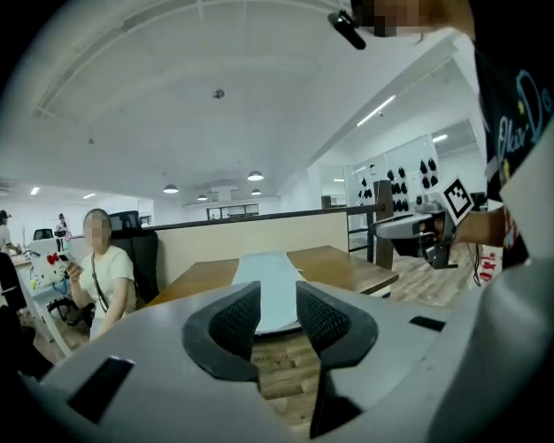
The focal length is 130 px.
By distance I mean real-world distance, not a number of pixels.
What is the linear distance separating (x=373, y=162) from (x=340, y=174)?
39.60 inches

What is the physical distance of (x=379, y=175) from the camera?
2821mm

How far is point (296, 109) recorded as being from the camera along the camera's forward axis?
257.2 centimetres

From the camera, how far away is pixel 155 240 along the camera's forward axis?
676 mm

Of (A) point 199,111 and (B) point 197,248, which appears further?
(A) point 199,111

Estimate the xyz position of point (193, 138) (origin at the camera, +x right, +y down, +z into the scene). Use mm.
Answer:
(-2362, -2337, 3012)

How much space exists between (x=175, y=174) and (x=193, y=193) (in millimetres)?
1217

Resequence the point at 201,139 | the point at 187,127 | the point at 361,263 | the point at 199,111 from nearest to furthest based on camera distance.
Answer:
the point at 361,263 → the point at 199,111 → the point at 187,127 → the point at 201,139

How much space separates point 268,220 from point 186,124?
3572 mm

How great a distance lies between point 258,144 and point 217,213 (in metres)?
3.819

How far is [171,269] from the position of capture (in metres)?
0.813

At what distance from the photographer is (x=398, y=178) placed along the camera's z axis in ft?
7.482

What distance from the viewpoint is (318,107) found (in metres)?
2.029

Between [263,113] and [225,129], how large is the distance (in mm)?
1114

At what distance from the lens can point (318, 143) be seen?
7.893 ft

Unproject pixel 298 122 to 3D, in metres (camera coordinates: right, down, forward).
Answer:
(0.558, -2.560, 2.926)

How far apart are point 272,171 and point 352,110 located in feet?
14.119

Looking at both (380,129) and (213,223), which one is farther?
(380,129)

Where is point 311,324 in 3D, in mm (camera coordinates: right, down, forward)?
(26, 81, 87)

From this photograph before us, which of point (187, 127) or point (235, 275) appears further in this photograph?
point (187, 127)

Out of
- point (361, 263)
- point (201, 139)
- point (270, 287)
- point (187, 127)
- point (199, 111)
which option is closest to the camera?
point (270, 287)

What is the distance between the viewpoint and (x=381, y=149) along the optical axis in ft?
8.267

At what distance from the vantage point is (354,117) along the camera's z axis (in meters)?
1.404
